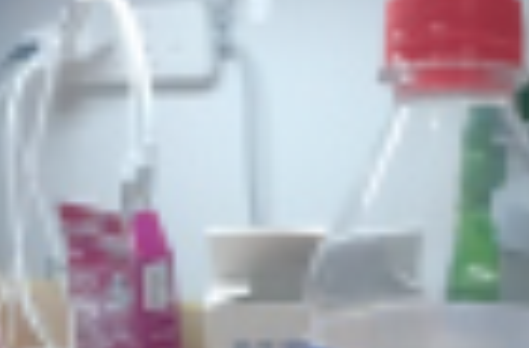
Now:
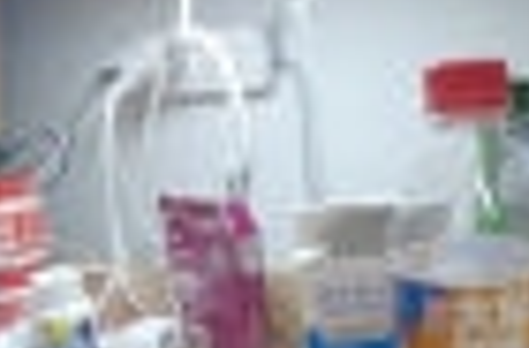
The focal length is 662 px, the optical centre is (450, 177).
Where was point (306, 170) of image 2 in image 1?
[248, 181]
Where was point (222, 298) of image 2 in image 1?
[125, 337]
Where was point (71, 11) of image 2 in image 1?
out of view
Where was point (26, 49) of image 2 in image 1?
out of view
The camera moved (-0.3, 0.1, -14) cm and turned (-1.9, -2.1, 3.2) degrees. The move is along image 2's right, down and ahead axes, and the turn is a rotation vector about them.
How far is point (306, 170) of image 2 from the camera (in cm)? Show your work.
Match in image 1: (248, 181)
Lens distortion: too large to triangulate
Estimated depth ~ 73.9 cm
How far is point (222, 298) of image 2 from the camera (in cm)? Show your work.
Match in image 1: (125, 337)
Lens distortion: too large to triangulate
Estimated depth ~ 57.1 cm
